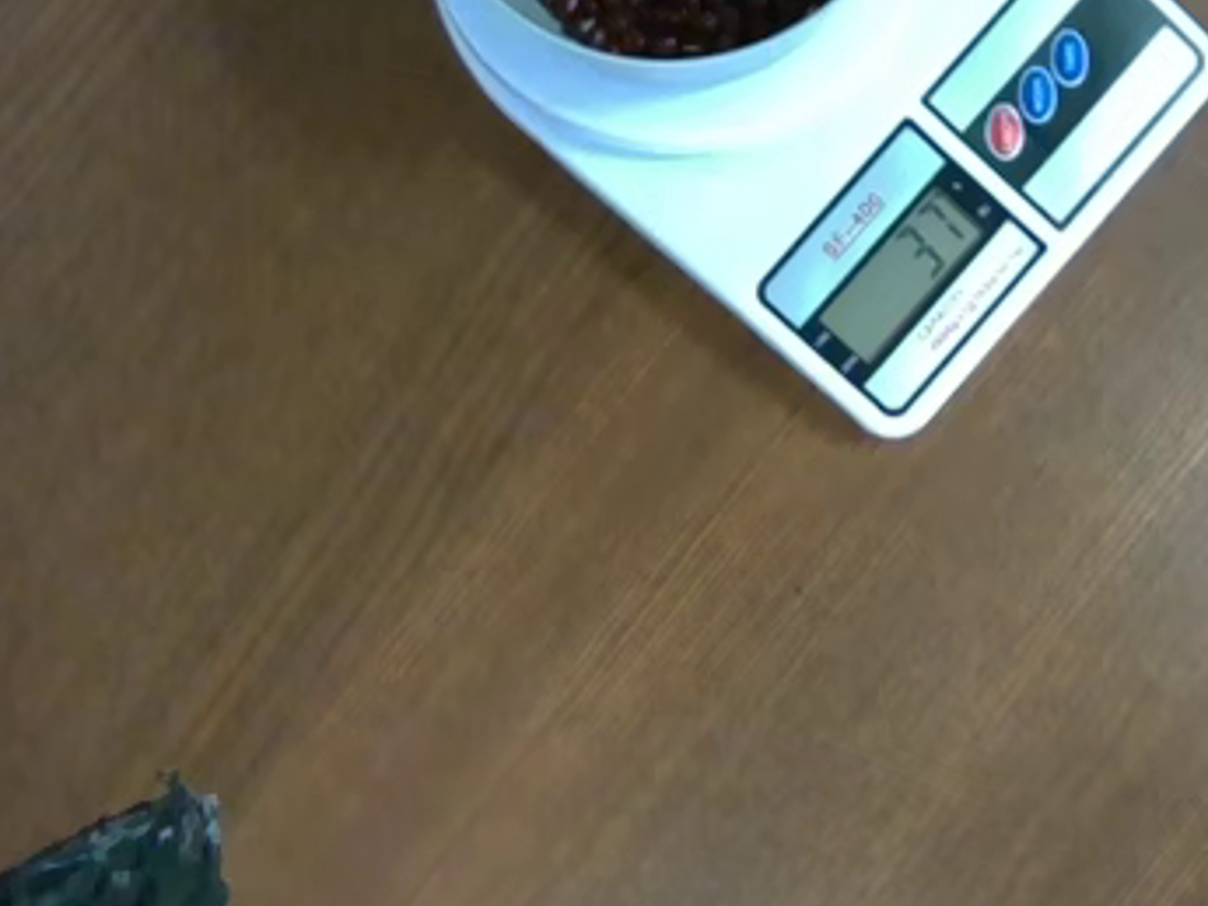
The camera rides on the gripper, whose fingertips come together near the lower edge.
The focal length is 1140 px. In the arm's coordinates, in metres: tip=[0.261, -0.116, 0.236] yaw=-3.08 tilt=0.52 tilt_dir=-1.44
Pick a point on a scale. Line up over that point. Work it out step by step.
Scale: pixel (996, 176)
Spot straight below the gripper: (794, 638)
Gap right in the image ≈ 0.057 m
Gap up in the image ≈ 0.135 m
Image right, in the arm's axes = (cos(yaw), sin(yaw)) = (cos(-3.08), sin(-3.08)) = (-0.998, -0.062)
Image up, in the arm's axes = (-sin(yaw), cos(yaw)) = (0.062, -0.998)
Move = gap right · image right + gap up · image up = 0.057 · (-0.998, -0.062) + 0.135 · (0.062, -0.998) = (-0.049, -0.138) m
Goal = tip + move = (0.261, -0.116) + (-0.049, -0.138) = (0.212, -0.254) m
Distance to move = √((-0.049)² + (-0.138)²) = 0.146 m
Lined up to begin with (within 0.02 m)? 0.146 ≥ 0.02, so no
